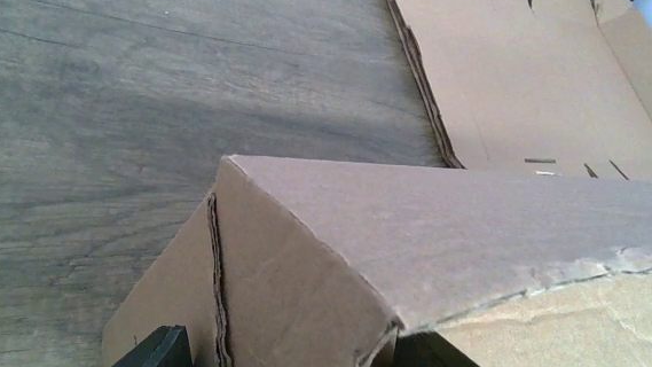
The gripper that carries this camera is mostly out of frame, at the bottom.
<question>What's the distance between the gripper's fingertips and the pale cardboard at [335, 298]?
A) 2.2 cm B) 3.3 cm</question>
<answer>B</answer>
